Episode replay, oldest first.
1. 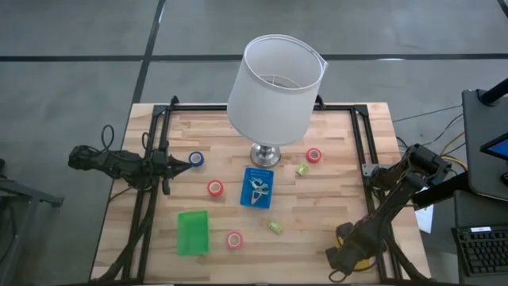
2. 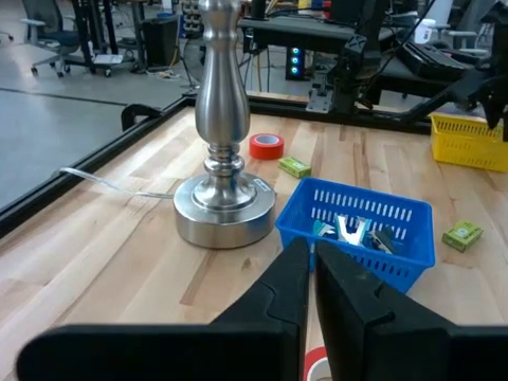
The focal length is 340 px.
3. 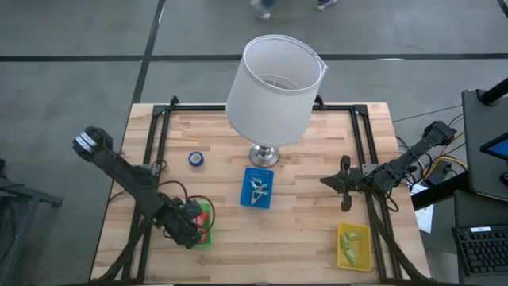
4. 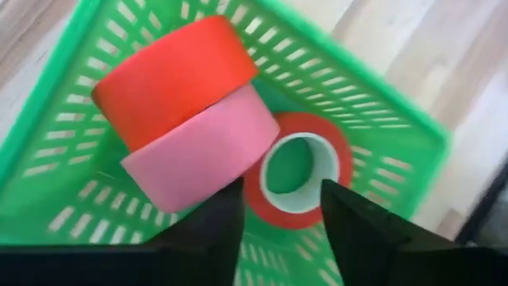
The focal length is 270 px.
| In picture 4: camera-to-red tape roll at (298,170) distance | 0.6 ft |
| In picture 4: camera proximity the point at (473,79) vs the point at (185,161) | the point at (185,161) |
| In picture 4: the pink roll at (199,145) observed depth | 0.3 ft |
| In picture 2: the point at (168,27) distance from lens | 12.5 ft |
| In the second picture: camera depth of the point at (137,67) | 12.7 ft |
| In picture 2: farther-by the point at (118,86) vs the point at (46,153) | 4.1 ft |
